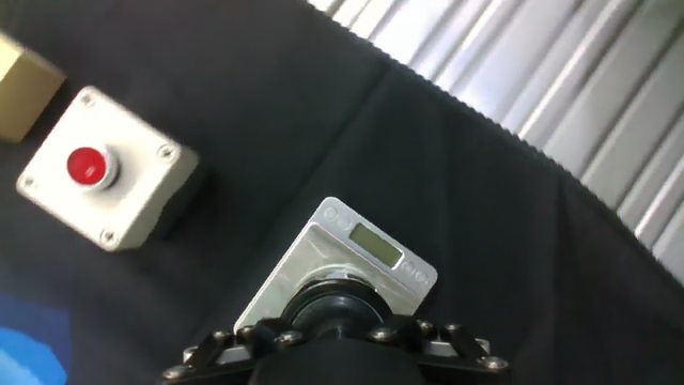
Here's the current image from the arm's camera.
Question: What's the straight distance from the red button @ [100, 175] over to the base plate @ [363, 245]?
Answer: 18.7 centimetres

Question: Which is farther away in this picture, the red button @ [100, 175] or the base plate @ [363, 245]?
Answer: the base plate

Question: So how far away from us is pixel [588, 189] in this picture?
Answer: 38.9 centimetres

